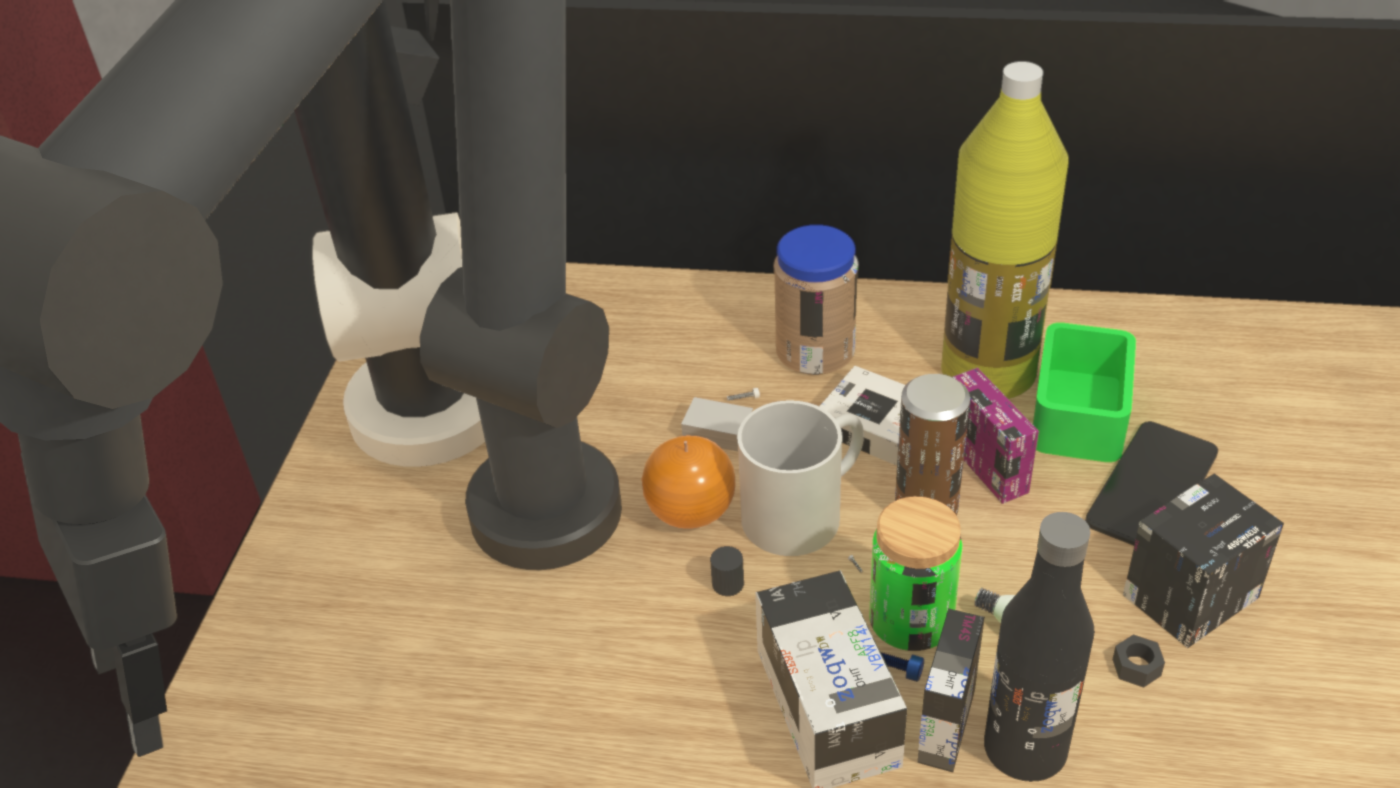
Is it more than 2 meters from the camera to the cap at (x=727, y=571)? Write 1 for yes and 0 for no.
0
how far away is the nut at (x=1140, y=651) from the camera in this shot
1.074 meters
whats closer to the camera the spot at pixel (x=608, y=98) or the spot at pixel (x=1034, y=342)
The spot at pixel (x=1034, y=342)
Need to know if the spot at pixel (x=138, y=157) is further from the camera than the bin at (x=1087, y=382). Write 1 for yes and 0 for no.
0
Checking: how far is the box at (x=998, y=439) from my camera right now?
1.168 meters
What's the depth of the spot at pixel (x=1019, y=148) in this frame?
1.130 meters
